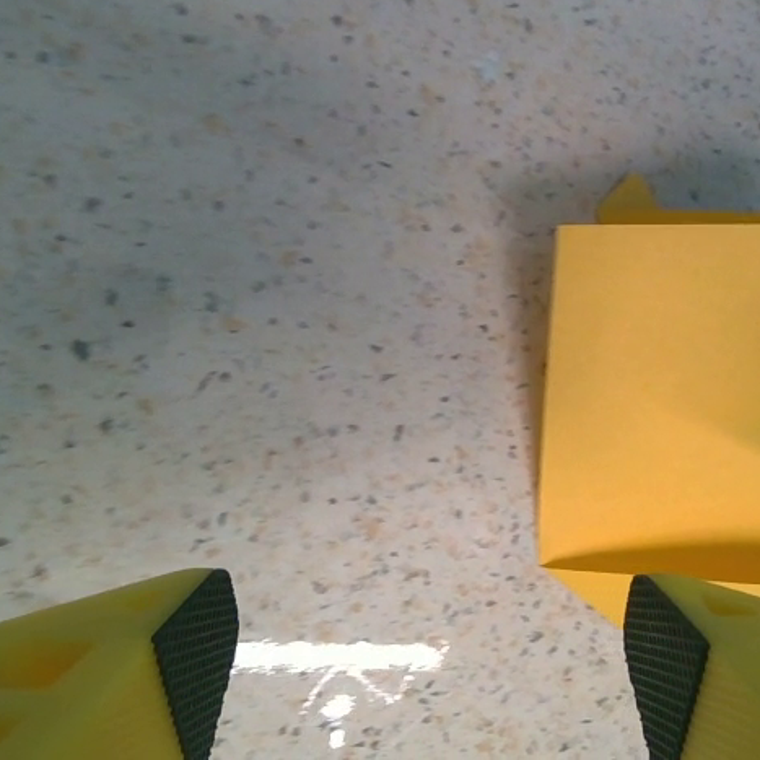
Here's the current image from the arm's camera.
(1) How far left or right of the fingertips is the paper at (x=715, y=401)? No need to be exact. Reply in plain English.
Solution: Centering the tool tip on the paper at (x=715, y=401) calls for a sideways translation of 8 centimetres right.
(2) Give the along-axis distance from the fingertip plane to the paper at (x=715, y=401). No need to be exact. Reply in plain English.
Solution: Depth-wise, along the approach, the paper at (x=715, y=401) lies in front of the fingers by 8 centimetres.
